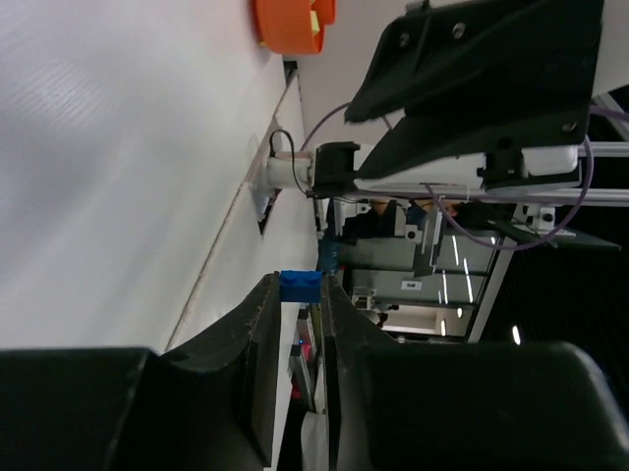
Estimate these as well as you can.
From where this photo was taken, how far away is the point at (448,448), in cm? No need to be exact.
About 3 cm.
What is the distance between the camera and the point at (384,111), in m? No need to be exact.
The point at (384,111) sits about 0.18 m away.
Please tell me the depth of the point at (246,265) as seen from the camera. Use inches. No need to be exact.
Approximately 23 in.
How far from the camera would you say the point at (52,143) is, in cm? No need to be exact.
The camera is 24 cm from the point at (52,143).
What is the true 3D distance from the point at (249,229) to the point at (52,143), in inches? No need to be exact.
Just about 14 in.
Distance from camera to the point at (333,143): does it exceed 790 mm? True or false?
false
